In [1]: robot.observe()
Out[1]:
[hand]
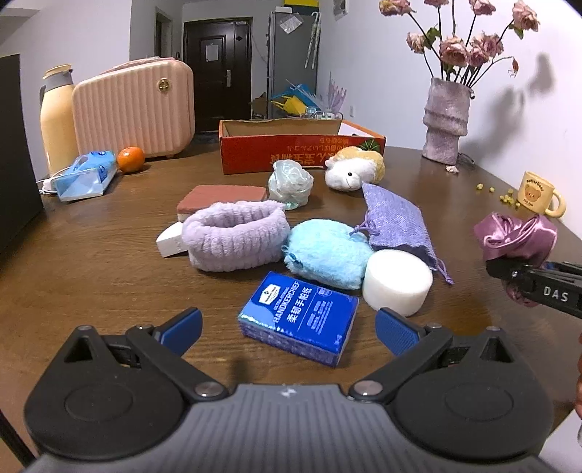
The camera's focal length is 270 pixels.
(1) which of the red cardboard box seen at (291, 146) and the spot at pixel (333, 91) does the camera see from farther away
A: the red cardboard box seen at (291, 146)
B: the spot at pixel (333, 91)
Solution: B
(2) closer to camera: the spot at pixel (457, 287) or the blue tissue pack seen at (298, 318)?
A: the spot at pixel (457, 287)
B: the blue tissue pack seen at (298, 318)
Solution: B
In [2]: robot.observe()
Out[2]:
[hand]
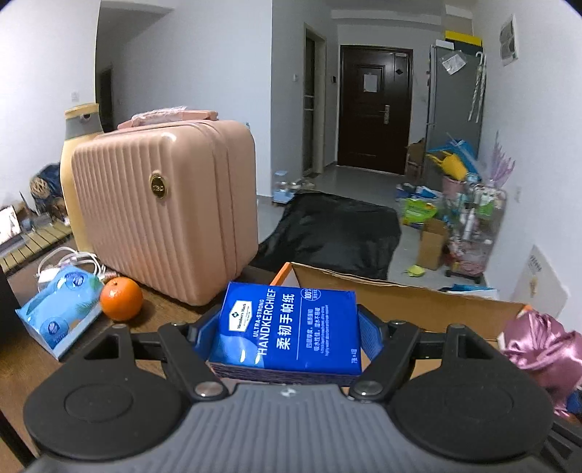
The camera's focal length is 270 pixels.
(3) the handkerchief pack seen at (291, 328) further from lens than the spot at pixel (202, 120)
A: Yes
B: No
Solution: B
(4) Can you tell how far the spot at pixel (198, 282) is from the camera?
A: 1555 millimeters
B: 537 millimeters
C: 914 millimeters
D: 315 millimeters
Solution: D
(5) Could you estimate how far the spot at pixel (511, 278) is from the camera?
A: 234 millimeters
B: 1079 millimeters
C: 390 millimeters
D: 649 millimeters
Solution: B
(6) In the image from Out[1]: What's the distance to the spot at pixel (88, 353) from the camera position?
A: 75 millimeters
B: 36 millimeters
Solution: A
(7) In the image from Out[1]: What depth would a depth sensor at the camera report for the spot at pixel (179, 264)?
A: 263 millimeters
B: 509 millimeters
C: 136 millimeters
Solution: A
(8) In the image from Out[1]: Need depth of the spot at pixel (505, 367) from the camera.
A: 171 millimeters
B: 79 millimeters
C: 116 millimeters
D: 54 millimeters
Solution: D
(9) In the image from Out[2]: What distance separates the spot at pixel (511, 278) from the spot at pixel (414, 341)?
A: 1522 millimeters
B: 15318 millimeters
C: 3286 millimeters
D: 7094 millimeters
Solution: A
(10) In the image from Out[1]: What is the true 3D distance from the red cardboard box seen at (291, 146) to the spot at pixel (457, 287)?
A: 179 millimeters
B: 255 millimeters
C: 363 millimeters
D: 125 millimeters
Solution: C
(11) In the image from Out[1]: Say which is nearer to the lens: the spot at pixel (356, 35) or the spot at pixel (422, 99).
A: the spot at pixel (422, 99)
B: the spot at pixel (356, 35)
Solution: A
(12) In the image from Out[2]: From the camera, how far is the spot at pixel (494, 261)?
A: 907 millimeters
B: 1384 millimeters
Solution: B
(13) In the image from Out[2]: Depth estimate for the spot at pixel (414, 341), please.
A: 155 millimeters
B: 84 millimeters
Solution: B
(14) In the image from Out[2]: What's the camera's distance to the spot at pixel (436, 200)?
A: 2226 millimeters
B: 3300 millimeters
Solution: A
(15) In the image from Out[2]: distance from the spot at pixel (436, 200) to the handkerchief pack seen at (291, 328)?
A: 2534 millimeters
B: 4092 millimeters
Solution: A
